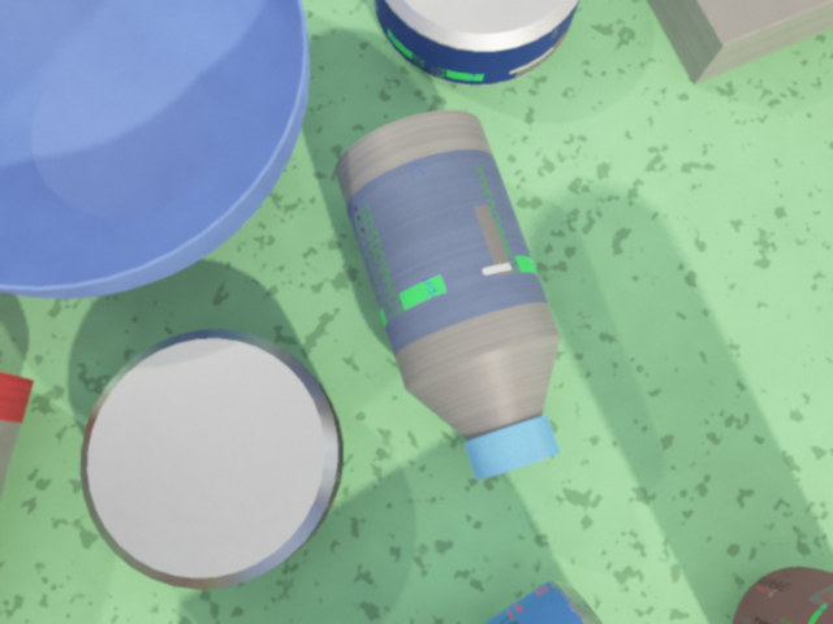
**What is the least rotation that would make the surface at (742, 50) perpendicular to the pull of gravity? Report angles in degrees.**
90 degrees

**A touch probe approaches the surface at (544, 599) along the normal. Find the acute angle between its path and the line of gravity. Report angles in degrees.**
75 degrees

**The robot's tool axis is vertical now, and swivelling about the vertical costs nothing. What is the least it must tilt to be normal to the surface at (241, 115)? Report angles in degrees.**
29 degrees

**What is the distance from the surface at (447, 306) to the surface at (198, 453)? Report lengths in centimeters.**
9.4 centimeters

